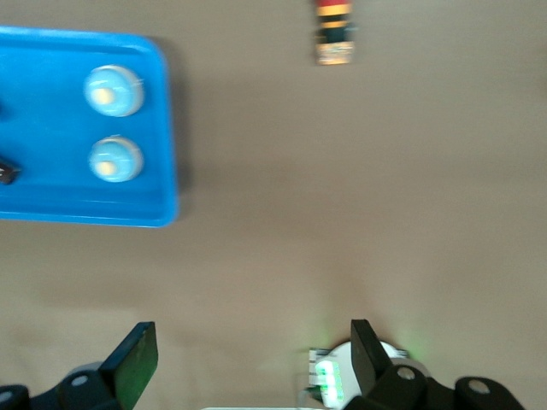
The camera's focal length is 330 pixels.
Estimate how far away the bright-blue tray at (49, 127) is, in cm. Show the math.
True size ≈ 26.3 cm
Opposite edges: (88, 32), (88, 222)
Size in the image = 222 - 32 = 190 px
Distance from the camera = focal length × true size / size in the image = 330 × 26.3 / 190 = 45.7 cm
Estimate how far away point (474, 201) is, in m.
0.50
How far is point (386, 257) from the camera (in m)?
0.55
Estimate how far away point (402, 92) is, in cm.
43.3
